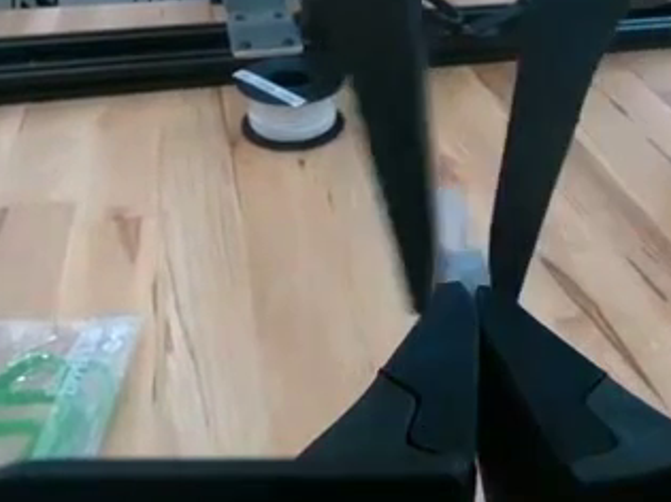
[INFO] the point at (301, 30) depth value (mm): 518
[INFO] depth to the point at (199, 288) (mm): 343
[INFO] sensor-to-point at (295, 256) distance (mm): 359
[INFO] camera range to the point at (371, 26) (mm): 114
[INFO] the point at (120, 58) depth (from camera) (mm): 510
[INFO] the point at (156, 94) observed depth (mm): 494
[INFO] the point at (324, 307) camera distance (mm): 329
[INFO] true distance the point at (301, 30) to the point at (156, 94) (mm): 117
